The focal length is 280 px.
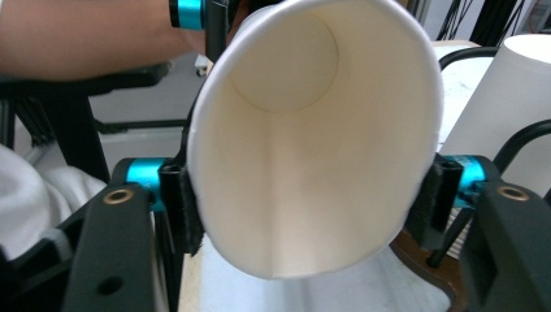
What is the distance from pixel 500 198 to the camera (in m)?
0.068

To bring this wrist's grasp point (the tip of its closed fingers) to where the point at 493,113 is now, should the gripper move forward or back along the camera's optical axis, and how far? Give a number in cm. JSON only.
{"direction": "forward", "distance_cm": 3.7}

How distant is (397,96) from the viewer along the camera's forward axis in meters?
0.087

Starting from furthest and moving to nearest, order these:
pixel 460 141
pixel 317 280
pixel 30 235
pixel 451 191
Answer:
pixel 30 235 > pixel 317 280 > pixel 460 141 > pixel 451 191

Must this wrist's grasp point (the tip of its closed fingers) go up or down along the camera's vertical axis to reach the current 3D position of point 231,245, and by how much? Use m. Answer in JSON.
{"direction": "down", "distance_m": 0.021}

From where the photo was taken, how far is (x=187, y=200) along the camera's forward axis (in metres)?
0.079

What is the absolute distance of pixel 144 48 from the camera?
31.1cm

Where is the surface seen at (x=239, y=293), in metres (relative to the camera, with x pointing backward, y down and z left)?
(-0.189, 0.093, 0.024)

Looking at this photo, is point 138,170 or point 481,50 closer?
point 138,170

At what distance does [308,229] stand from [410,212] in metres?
0.036

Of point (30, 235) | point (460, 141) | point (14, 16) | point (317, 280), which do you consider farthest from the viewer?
point (14, 16)

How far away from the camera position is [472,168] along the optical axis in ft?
0.268

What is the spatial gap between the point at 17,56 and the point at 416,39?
0.391 metres

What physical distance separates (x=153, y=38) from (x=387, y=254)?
307 millimetres

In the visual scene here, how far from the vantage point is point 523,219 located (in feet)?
0.201

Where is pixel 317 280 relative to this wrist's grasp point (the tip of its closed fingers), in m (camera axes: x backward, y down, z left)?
(-0.083, 0.080, -0.021)

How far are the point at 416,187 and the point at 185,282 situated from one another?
17.2 centimetres

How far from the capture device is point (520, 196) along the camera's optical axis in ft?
0.225

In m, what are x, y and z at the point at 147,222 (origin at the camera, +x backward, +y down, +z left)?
(-0.062, 0.015, 0.028)

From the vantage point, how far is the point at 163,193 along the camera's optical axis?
79 mm

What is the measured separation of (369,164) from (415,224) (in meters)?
0.024

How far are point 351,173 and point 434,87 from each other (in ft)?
0.144

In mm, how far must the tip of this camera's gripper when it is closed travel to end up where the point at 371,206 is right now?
30

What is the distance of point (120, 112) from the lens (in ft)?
5.501

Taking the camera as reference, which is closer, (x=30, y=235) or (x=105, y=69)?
(x=30, y=235)

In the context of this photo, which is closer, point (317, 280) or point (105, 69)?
point (317, 280)

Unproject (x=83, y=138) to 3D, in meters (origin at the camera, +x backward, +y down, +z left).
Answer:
(-0.438, -0.027, 0.299)
